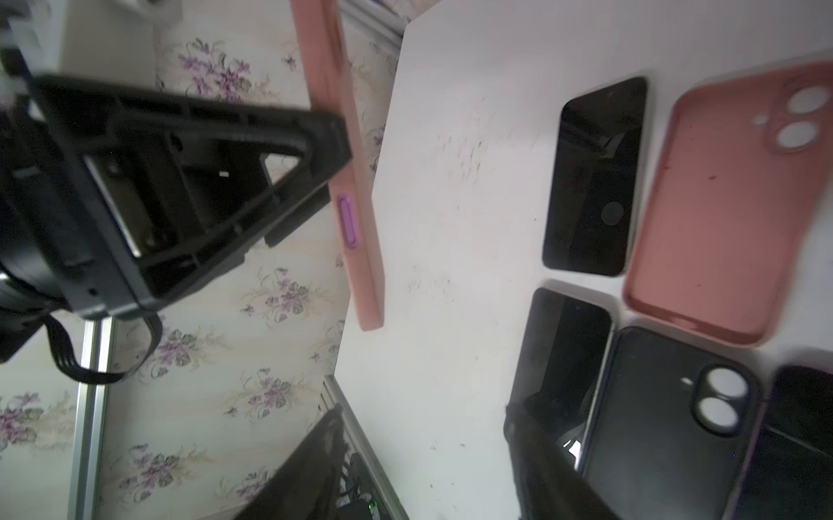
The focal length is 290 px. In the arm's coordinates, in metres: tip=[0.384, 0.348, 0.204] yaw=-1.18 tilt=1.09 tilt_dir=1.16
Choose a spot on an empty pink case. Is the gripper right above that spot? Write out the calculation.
Empty pink case: pixel (721, 202)
Going straight down, the gripper lands at: (638, 376)
Gap right in the picture ≈ 0.058 m
Gap up in the picture ≈ 0.105 m
Picture right, in the arm's axes = (cos(yaw), sin(yaw)) = (cos(-1.18), sin(-1.18)) = (0.381, -0.925)
Picture up, in the arm's axes = (-sin(yaw), cos(yaw)) = (0.925, 0.381)
Move = gap right · picture right + gap up · picture up = 0.058 · (0.381, -0.925) + 0.105 · (0.925, 0.381) = (0.119, -0.014) m
Goal = tip + move = (0.384, 0.348) + (0.119, -0.014) = (0.503, 0.334) m
Length of the move = √(0.119² + (-0.014)²) = 0.120 m
Lined up (within 0.02 m)? 0.120 ≥ 0.02, so no
